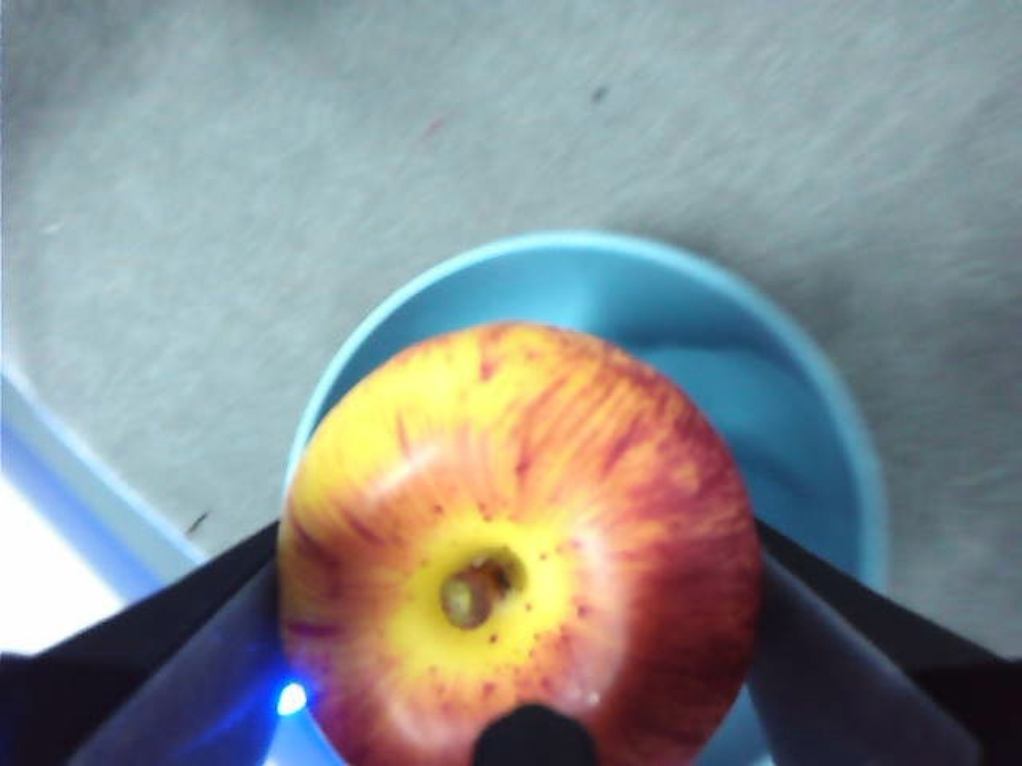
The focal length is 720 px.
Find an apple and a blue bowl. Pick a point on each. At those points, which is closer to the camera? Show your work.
Apple: pixel (516, 525), depth ~ 8.7 cm
Blue bowl: pixel (658, 302), depth ~ 16.4 cm
Depths: 8.7 < 16.4
Closer to the camera: apple
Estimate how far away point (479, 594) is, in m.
0.086
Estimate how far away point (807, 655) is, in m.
0.097
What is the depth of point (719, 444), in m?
0.097
